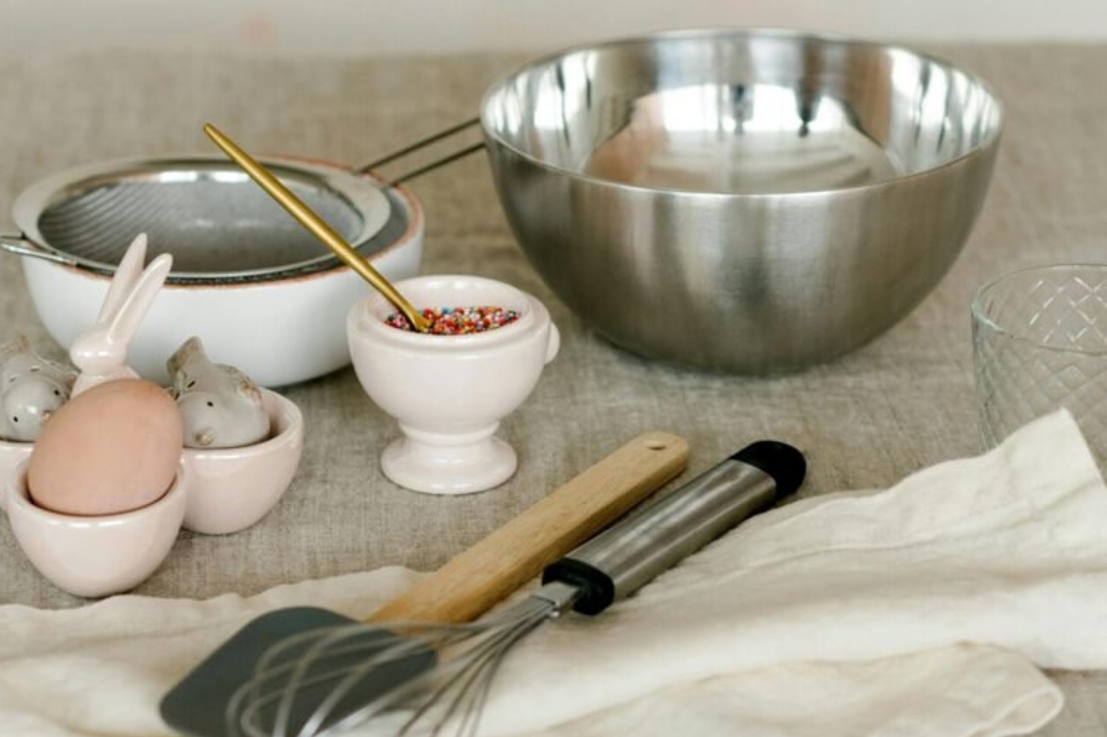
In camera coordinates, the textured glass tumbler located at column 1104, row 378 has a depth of 0.935 meters.
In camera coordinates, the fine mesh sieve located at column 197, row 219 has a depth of 1.129 meters.
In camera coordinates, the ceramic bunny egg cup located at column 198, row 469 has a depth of 0.952 meters.
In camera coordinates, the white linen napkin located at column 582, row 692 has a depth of 0.850 meters.
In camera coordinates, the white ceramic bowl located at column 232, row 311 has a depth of 1.037 meters.
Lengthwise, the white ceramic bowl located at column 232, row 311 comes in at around 0.149 meters.
